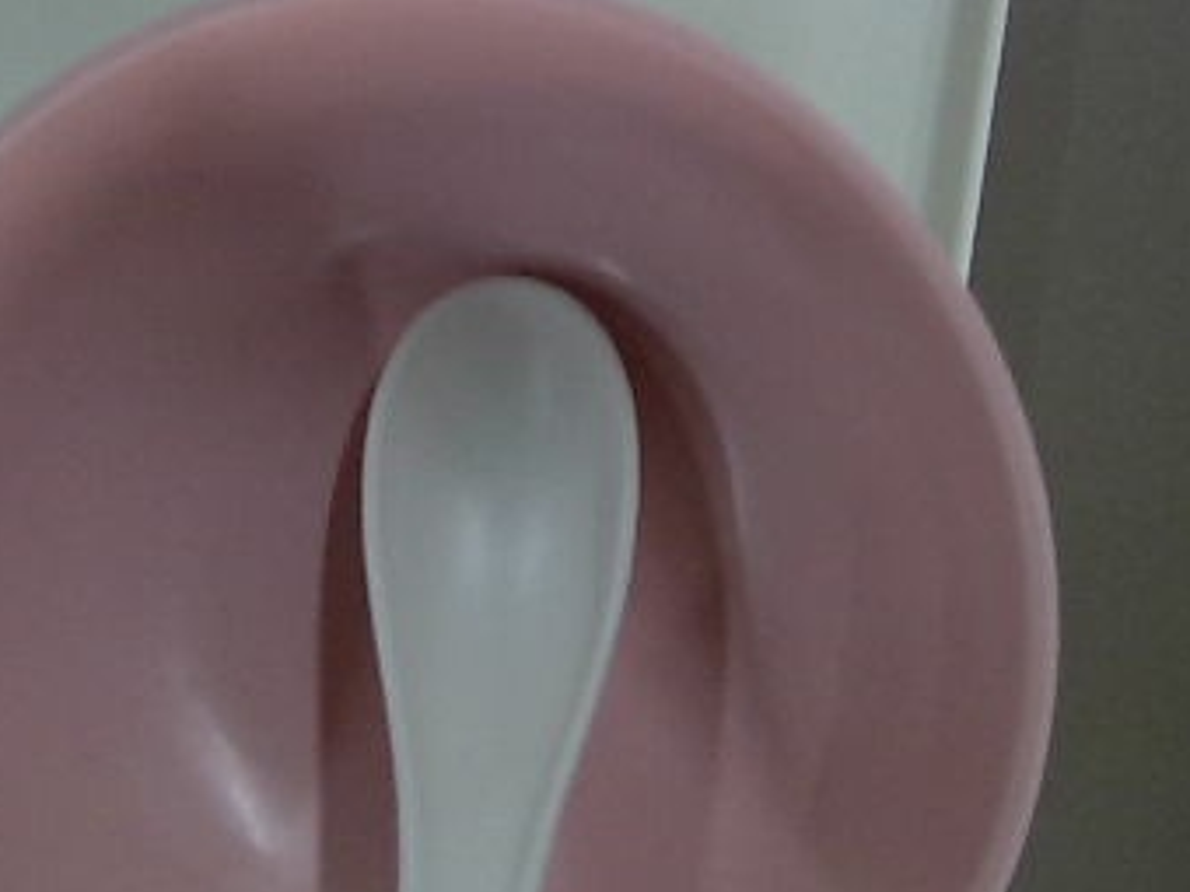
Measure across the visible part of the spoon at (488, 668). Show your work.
Physical size ≈ 3.0 cm
Edge pixels: (383, 668), (603, 668)
Apparent size = 603 - 383 = 220 px
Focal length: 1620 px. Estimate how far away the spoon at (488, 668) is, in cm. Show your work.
Depth = focal length * physical size / apparent size = 1620 * 3.0 / 220 = 22.1 cm
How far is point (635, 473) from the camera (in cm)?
22.7
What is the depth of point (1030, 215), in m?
0.282
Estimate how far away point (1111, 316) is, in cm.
28.0
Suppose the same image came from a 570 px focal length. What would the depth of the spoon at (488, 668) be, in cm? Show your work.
Depth = focal length * physical size / apparent size = 570 * 3.0 / 220 = 7.8 cm
